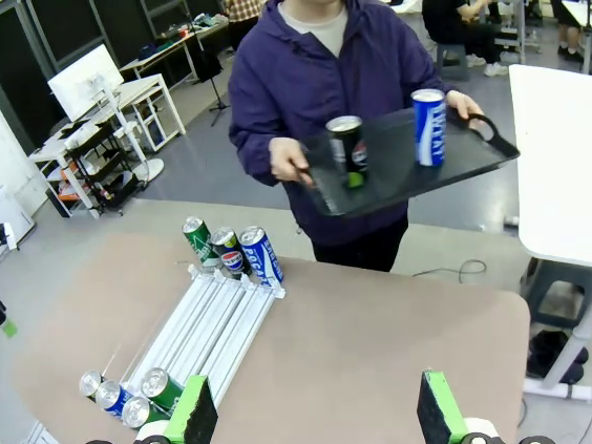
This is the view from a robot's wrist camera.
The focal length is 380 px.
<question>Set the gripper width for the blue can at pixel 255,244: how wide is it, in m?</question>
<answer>0.051 m</answer>
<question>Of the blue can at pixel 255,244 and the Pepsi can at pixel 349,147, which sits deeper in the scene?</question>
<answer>the blue can</answer>
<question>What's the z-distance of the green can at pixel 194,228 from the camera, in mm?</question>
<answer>761 mm</answer>
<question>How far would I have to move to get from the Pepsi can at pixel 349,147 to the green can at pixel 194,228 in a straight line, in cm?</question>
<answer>37.3 cm</answer>
